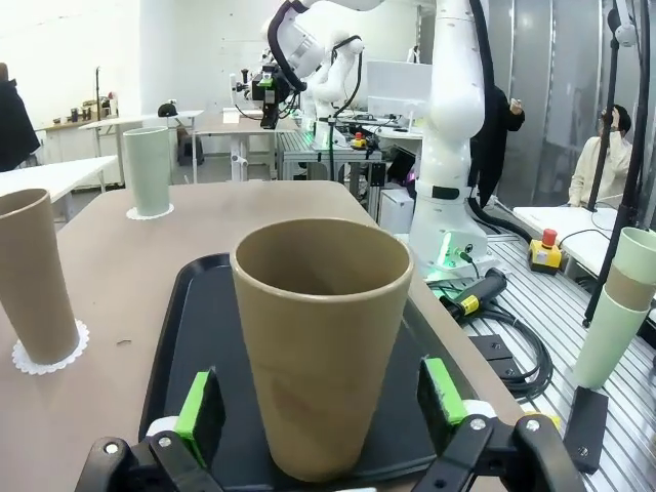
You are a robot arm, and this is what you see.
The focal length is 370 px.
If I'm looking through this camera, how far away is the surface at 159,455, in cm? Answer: approximately 8.3 centimeters
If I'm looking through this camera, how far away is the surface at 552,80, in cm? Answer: approximately 261.2 centimeters
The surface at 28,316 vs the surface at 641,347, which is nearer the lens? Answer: the surface at 28,316
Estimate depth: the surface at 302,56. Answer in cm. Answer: approximately 80.1 centimeters
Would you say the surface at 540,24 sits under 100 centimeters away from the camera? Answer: no
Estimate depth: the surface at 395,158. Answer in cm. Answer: approximately 262.0 centimeters
